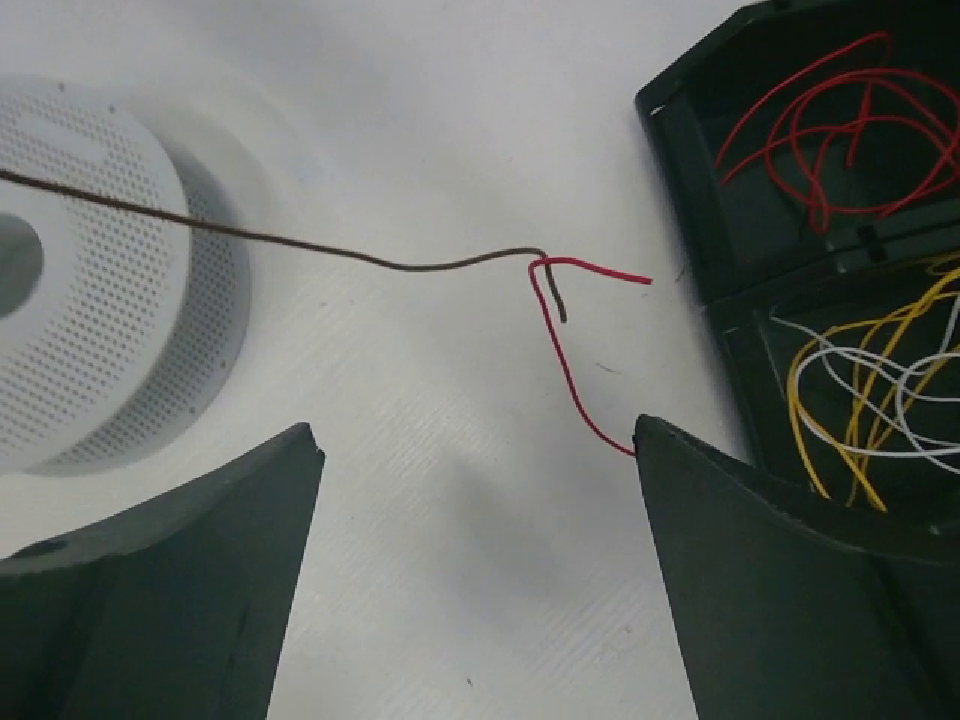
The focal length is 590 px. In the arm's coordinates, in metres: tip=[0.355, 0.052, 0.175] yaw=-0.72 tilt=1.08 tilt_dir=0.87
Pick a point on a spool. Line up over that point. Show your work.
Spool: at (125, 311)
Where the gripper would land: (491, 460)
Gap right in the picture ~ -0.165 m
Gap up in the picture ~ 0.065 m
Picture right, in the arm's axes = (cos(yaw), sin(yaw)) = (cos(-0.72), sin(-0.72)) = (0.752, -0.659)
Picture up, in the arm's axes = (-sin(yaw), cos(yaw)) = (0.659, 0.752)
Move = gap right * picture right + gap up * picture up = -0.165 * (0.752, -0.659) + 0.065 * (0.659, 0.752) = (-0.081, 0.158) m
Target = tip + move = (0.355, 0.052) + (-0.081, 0.158) = (0.274, 0.210) m
Distance to move = sqrt((-0.081)**2 + 0.158**2) = 0.178 m
Lined up before the move (within 0.02 m)? 0.178 >= 0.02, so no
